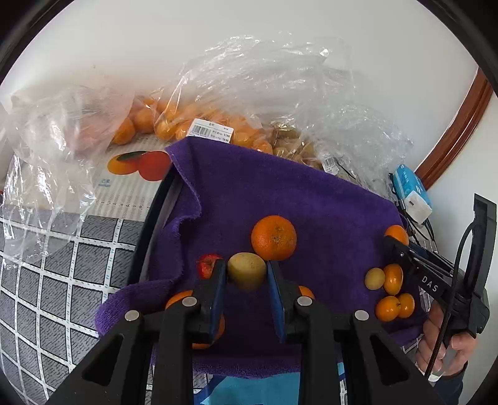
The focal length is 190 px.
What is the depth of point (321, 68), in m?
0.222
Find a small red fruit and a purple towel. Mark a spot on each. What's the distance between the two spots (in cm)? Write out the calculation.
Small red fruit: pixel (206, 262), depth ≈ 13.8 cm
Purple towel: pixel (236, 186), depth ≈ 20.6 cm
Gap in the image plane ≈ 6.9 cm
Depth gap = 20.6 - 13.8 = 6.8 cm
Distance = sqrt(gap in the image plane^2 + depth gap^2) = sqrt(6.9^2 + 6.8^2) = 9.7 cm
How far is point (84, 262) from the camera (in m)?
0.119
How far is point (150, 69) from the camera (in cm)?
21.1
